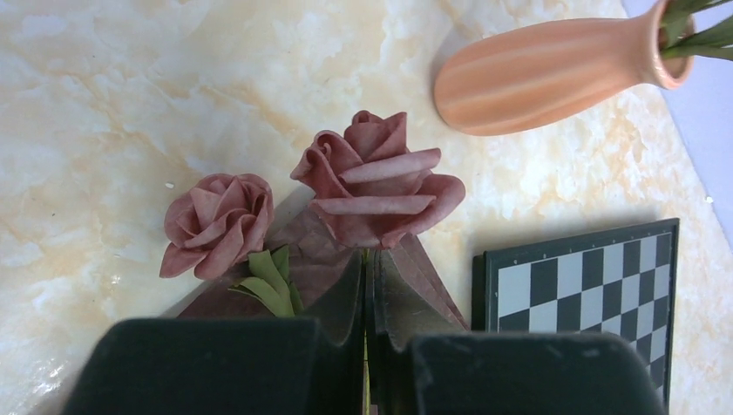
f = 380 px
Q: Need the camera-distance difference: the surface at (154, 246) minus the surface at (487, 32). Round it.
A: approximately -0.10 m
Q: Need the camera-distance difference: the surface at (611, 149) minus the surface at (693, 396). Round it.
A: approximately -0.16 m
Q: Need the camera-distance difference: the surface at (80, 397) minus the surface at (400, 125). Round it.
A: approximately -0.08 m
